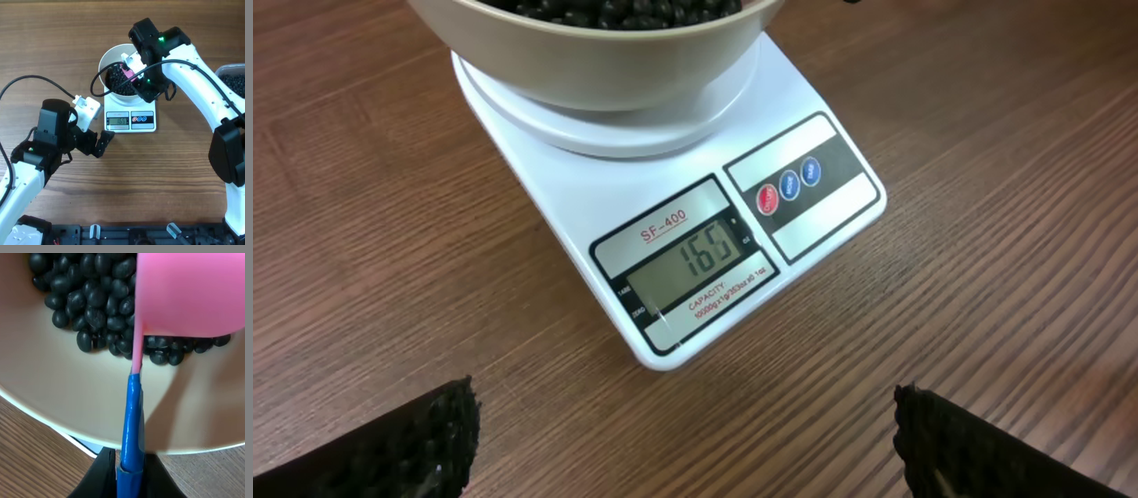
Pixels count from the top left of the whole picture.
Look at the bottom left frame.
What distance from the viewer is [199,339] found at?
0.121m

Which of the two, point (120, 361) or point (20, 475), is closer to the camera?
point (120, 361)

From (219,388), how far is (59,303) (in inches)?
3.57

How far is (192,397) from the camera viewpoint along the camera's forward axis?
4.22 inches

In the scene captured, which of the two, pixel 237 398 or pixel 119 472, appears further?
pixel 237 398

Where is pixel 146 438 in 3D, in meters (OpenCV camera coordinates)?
(0.010, 0.026, 0.089)

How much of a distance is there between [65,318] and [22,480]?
0.203 m

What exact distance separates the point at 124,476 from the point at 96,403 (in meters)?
0.039

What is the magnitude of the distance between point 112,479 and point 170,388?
0.192ft

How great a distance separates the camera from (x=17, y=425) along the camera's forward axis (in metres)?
0.214

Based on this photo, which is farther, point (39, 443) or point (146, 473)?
point (39, 443)

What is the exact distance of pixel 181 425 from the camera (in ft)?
0.309

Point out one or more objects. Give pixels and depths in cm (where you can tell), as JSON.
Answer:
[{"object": "bowl", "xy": [16, 369], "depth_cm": 9.0}, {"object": "beans", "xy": [90, 308], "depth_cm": 11.0}, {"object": "pink scoop", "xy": [213, 287]}]

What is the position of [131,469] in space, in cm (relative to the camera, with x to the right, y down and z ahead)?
(0.3, 3.0, 7.1)

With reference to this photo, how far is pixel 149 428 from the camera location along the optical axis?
0.309ft

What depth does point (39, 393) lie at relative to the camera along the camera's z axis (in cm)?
9.0

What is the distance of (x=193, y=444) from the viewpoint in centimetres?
8.4

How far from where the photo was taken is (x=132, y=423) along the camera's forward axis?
7.5 cm
